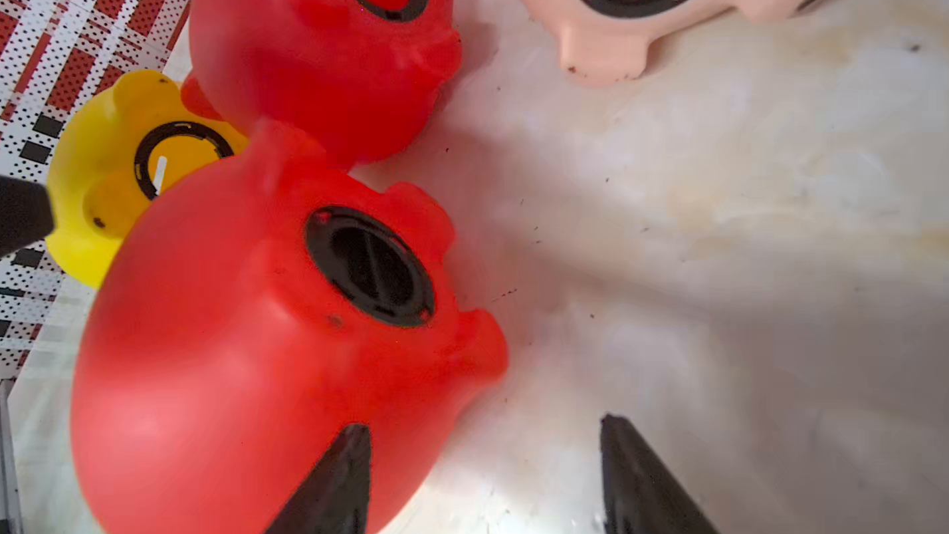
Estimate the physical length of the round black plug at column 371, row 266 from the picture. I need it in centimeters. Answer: Approx. 4.1 cm
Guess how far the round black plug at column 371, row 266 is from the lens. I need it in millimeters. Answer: Approx. 120 mm
